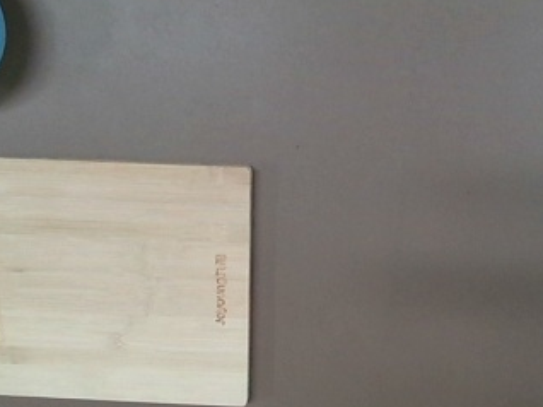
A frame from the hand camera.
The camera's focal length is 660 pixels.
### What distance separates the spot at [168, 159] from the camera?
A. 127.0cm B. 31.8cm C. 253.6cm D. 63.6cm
D

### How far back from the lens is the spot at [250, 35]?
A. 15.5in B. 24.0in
B

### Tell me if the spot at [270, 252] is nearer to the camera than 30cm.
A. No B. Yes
A

